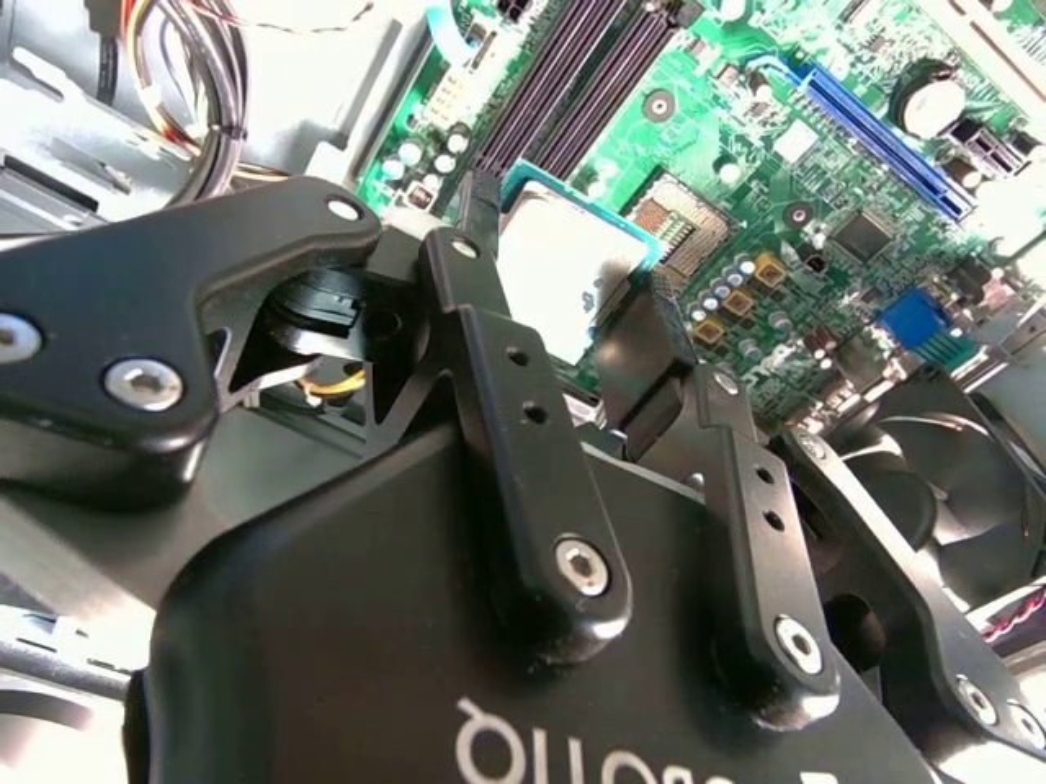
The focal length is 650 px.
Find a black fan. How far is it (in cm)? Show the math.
Position in the image: (932, 449)
Edge pixels: (888, 394), (1031, 577)
Span in the image = sqrt((1031 - 888)^2 + (577 - 394)^2) = 232 px
True span ≈ 8.4 cm
Depth = focal length * true span / span in the image = 650 * 8.4 / 232 = 23.5 cm
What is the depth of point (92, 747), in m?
0.393
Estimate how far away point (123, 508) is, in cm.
6.6
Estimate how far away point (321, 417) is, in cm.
35.6
